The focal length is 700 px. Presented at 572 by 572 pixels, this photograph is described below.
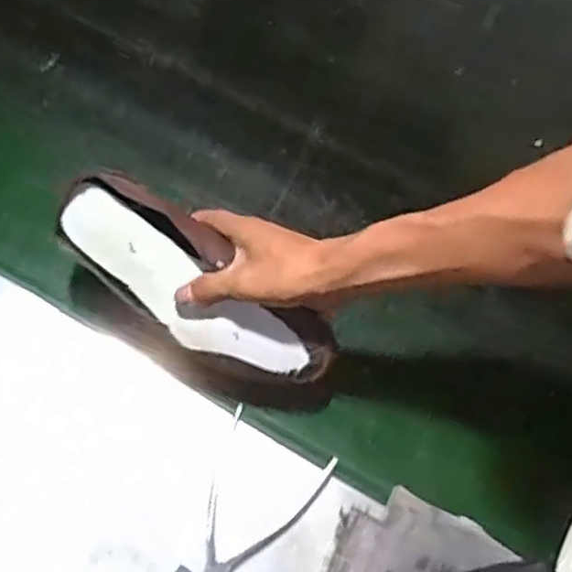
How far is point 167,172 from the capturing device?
29.37 inches

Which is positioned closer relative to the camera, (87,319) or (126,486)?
(126,486)

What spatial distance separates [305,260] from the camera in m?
0.544

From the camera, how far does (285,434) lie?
64.4 cm

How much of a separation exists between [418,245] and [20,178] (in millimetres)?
438

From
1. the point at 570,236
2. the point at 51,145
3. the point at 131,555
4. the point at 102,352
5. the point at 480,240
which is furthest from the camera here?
the point at 51,145

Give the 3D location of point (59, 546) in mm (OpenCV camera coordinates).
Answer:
(-187, 216, 543)

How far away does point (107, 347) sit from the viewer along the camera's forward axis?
2.058 ft

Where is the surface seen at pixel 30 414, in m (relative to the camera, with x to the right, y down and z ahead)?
(-0.231, 0.116, 0.599)

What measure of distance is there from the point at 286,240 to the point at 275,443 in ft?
0.601

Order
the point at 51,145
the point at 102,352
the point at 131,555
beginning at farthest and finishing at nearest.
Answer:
the point at 51,145
the point at 102,352
the point at 131,555

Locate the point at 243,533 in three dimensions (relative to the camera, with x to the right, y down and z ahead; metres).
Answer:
(-0.037, 0.211, 0.585)

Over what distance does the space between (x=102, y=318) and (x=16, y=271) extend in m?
0.103

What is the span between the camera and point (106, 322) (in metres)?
0.672

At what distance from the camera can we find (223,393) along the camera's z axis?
0.665m

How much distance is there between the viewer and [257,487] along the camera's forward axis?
603mm

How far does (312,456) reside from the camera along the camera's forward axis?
0.633m

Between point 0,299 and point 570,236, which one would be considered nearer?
point 570,236

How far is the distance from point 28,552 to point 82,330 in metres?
0.201

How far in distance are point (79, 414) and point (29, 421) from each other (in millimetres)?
45

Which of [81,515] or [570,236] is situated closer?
[570,236]

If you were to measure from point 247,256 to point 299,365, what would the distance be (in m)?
0.106

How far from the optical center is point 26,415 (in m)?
0.597
